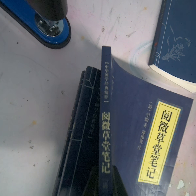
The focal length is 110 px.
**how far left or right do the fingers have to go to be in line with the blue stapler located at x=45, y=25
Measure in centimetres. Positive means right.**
-6.2

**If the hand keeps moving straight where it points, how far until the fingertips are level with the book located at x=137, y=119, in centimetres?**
3.7

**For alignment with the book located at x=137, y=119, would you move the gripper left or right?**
right

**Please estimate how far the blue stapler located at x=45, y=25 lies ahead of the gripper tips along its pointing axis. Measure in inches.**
3.0

